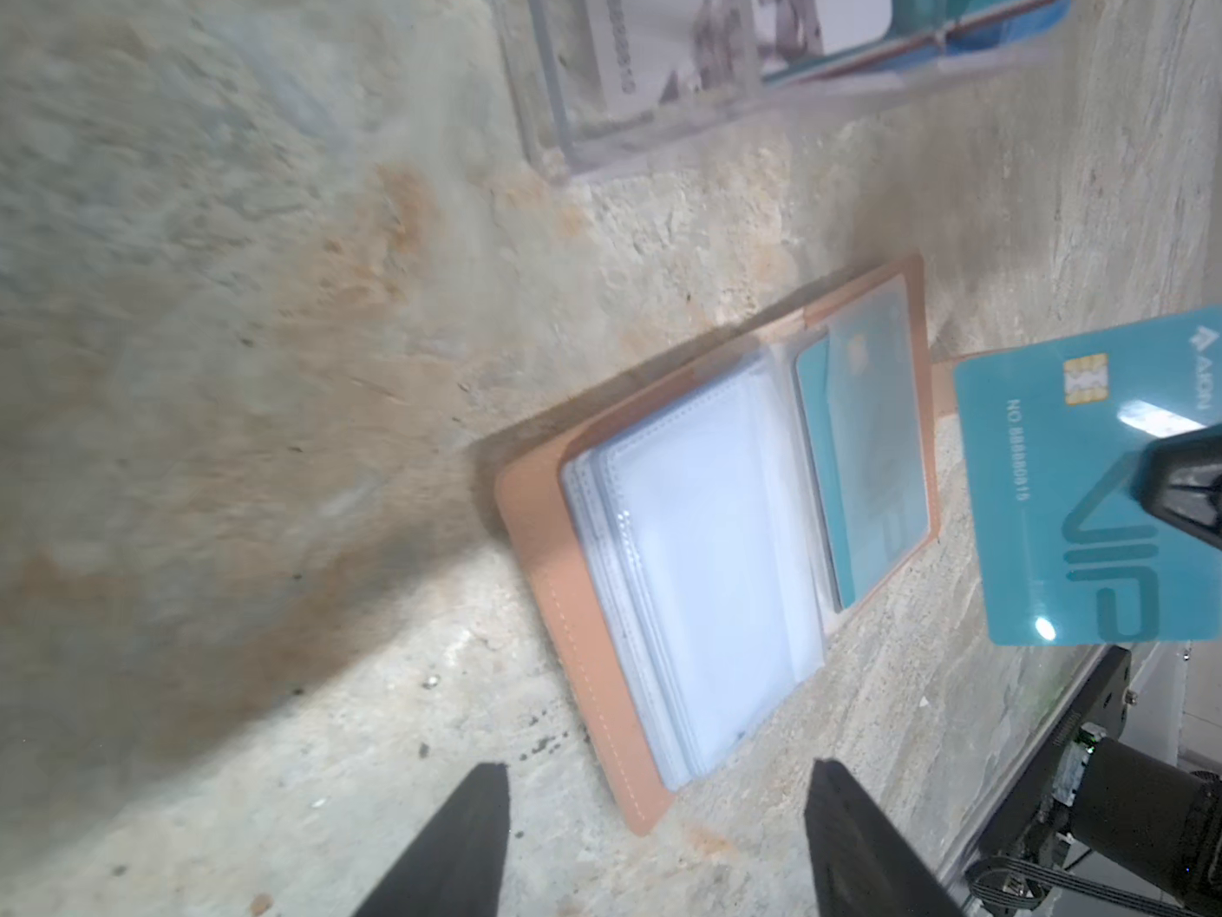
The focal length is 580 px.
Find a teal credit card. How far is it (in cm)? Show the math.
Location: (1089, 573)
Edges: (1092, 333), (1106, 642)
Span in pixels = sqrt((1106 - 1092)^2 + (642 - 333)^2) = 309 px
True span ≈ 8.8 cm
Distance from the camera = focal length * true span / span in pixels = 580 * 8.8 / 309 = 16.5 cm
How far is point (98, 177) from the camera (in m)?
0.08
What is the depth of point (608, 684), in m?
0.15
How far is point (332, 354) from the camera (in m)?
0.10
